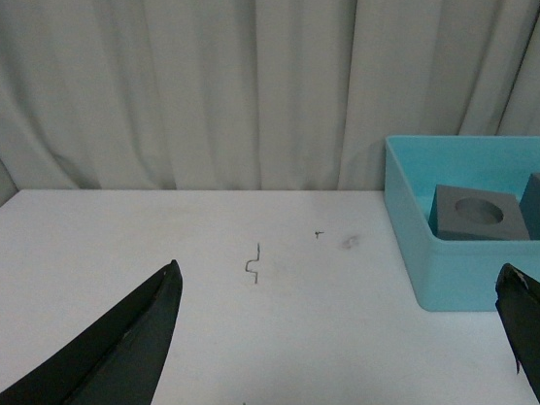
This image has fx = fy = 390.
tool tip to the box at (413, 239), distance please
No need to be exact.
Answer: Approximately 35 cm
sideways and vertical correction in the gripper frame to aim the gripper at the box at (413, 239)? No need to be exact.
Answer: Right by 12 cm, then down by 19 cm
